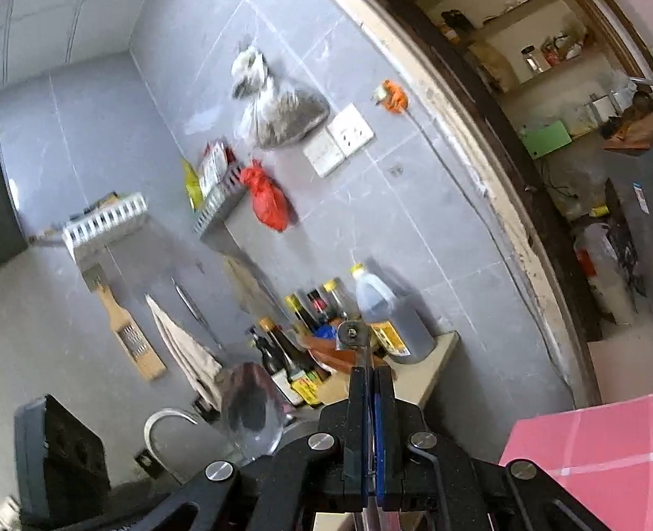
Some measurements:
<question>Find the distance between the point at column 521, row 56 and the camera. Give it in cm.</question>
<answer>Depth: 127 centimetres.</answer>
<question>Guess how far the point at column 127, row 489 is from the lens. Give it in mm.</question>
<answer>Close to 568 millimetres.</answer>
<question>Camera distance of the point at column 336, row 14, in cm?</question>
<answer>Around 54 centimetres.</answer>
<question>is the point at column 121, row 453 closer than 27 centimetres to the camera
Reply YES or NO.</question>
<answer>NO.</answer>
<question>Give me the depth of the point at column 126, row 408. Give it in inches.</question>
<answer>26 inches.</answer>
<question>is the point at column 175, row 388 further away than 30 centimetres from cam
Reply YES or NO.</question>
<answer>YES.</answer>
